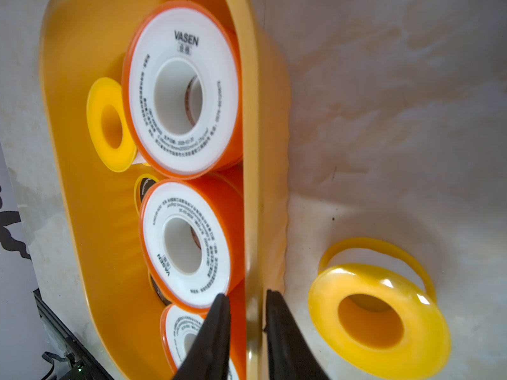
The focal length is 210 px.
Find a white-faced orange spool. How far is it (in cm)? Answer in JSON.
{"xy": [182, 61], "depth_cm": 10.2}
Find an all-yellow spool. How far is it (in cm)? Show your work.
Location: (395, 342)
Endpoints: (318, 332), (435, 292)
Apparent size = √((435 - 318)² + (332 - 292)²) = 124 px
Real size ≈ 6.1 cm
Depth = focal length × real size / apparent size = 210 × 6.1 / 124 = 10.3 cm
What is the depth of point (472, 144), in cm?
9.0
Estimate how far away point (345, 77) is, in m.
0.11
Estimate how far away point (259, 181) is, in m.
0.08
